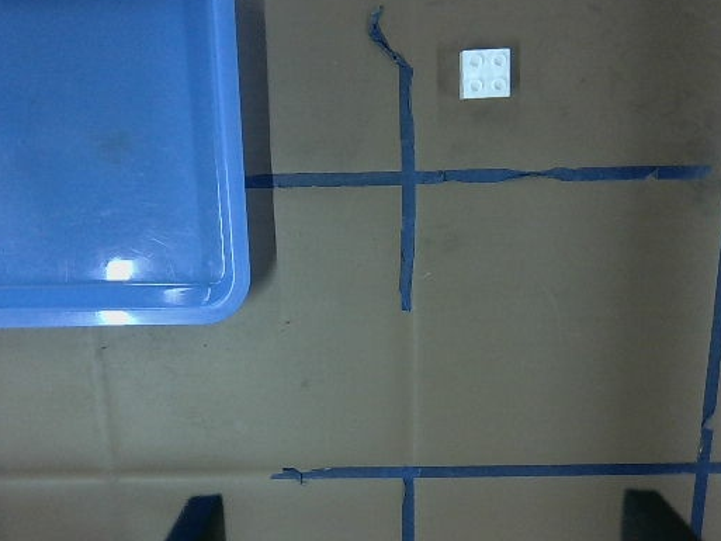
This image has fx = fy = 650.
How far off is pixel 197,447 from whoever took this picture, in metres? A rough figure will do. 0.54 m
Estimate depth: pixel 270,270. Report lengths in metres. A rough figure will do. 0.50 m
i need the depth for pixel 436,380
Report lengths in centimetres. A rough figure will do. 52 cm
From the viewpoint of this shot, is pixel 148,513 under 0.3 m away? No
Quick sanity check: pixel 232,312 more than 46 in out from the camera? No
